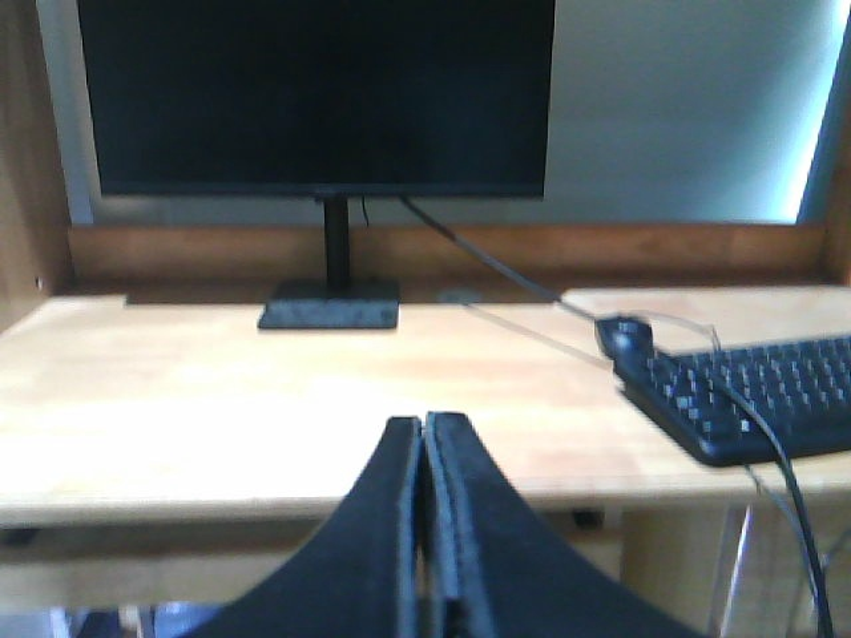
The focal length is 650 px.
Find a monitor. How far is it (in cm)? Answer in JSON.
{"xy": [335, 100], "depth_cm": 79.4}
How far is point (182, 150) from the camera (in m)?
0.80
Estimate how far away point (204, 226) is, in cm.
98.7
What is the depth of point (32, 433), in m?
0.59
